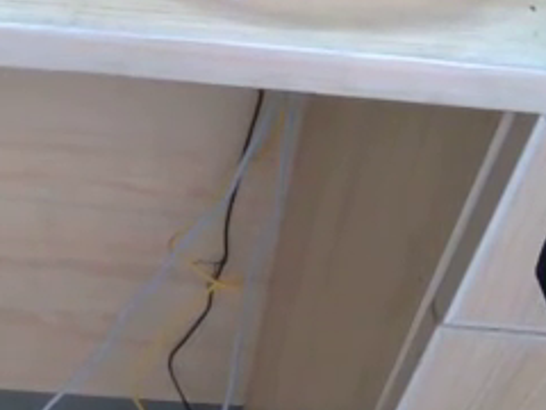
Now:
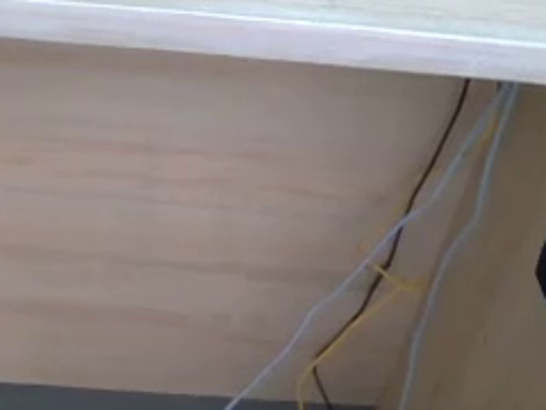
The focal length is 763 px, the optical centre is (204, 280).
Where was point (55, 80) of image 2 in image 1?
out of view
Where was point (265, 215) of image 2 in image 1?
[89, 210]
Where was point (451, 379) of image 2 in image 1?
[272, 382]
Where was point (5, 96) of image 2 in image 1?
out of view
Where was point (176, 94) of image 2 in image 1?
out of view
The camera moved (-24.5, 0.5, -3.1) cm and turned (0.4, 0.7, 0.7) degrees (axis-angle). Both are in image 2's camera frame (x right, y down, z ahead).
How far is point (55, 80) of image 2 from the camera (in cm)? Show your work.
Same point in image 1: out of view, so can't triangulate
Depth by eye ≈ 88.7 cm
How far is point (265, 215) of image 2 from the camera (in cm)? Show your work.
Same point in image 1: (89, 210)
Lens distortion: small
Corrected for the turn = (89, 210) rotated by (-0.4, -0.7, -0.7) degrees = (79, 217)
Shift in x = 79 − 265 = -186 px
Pixels from centre = 79 − 204 = -125 px
Depth = (focal length × move right − pixels from centre × move ahead) / shift = (763 × (-24.5) − (-125) × (-3.1)) / (-186) = (-18693.5 − 387.5) / (-186) = -19081 / (-186) = 102.6 cm
